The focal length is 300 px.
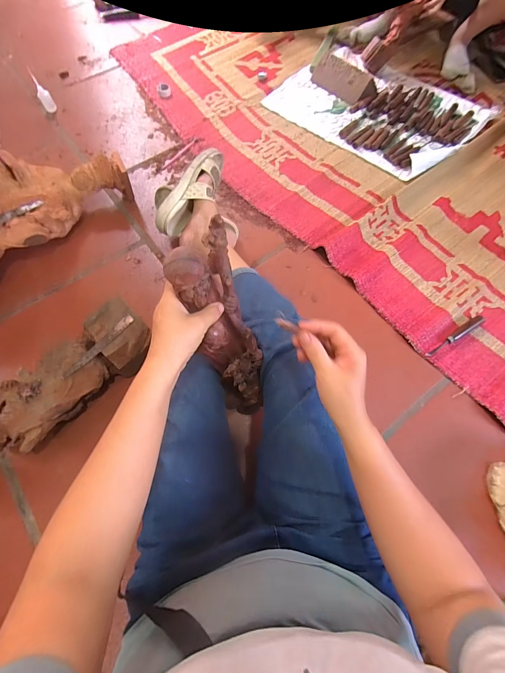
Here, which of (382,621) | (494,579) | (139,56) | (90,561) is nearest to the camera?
(90,561)

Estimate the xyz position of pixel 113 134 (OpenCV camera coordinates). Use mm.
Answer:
(-450, -655, 973)

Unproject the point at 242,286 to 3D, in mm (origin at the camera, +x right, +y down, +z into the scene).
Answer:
(-18, -92, 557)

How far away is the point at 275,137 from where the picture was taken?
975 mm

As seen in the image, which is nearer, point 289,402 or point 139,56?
point 289,402

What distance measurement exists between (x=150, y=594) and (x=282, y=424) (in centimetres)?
25.8

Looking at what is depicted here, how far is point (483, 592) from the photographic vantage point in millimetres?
284

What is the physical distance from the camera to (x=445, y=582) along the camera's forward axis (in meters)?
0.291

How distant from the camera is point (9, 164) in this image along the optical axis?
0.722 metres

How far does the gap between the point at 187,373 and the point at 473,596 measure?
16.25 inches

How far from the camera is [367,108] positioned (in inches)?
39.37

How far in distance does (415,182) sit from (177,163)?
719 millimetres

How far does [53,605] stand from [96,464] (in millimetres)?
101

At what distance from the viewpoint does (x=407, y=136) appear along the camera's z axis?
0.961m

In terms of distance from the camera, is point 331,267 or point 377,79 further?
point 377,79

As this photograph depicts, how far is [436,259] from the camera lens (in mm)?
801

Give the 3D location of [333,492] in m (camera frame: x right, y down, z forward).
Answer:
(0.108, 0.207, 0.400)

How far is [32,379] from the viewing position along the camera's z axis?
593 mm

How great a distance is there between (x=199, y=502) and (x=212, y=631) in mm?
148

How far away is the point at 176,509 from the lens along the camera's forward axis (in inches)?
15.95

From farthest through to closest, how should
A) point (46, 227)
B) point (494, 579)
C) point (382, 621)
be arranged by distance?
1. point (46, 227)
2. point (494, 579)
3. point (382, 621)

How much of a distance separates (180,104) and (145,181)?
0.361 meters
